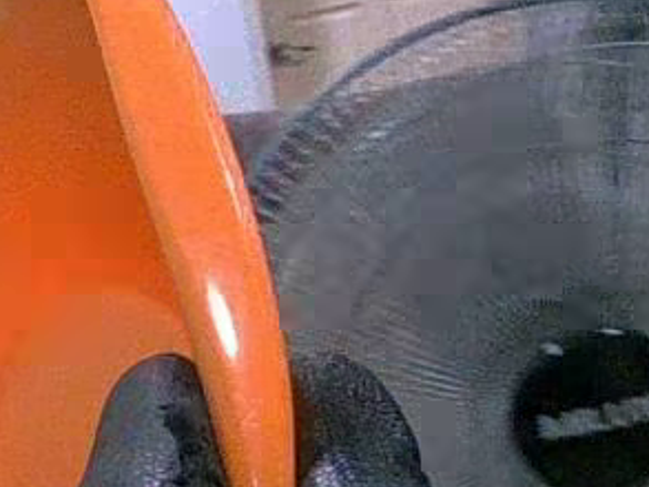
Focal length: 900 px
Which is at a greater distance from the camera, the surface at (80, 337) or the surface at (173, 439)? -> surface at (80, 337)
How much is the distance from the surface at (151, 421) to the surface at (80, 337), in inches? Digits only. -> 3.8
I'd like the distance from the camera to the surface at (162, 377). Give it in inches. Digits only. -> 3.1
